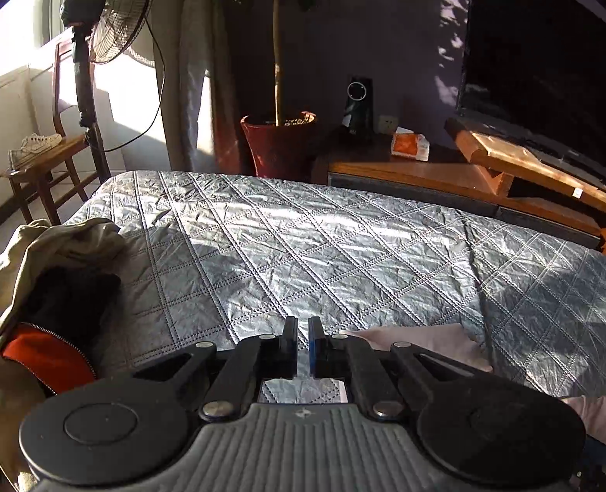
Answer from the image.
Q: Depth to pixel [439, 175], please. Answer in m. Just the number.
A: 0.776
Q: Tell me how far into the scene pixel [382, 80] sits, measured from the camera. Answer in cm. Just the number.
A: 98.1
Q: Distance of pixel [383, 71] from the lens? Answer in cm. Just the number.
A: 95.4
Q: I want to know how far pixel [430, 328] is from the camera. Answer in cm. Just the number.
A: 23.2
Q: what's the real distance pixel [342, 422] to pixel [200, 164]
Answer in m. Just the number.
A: 1.099
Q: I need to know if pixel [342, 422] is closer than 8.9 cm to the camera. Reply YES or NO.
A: YES.
